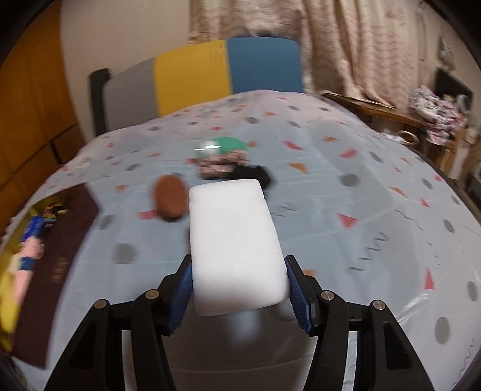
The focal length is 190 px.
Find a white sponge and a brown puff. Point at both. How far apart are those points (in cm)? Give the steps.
White sponge: at (239, 272), depth ≈ 10.2 cm
Brown puff: at (169, 190), depth ≈ 20.7 cm
Offset across the image ≈ 10.1 cm
Depth offset = 20.7 − 10.2 = 10.5 cm
Distance = √(offset across the image² + depth offset²) = √(10.1² + 10.5²) = 14.6 cm
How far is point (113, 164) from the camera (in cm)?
38.5
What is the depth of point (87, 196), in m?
0.209
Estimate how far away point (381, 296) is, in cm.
11.6
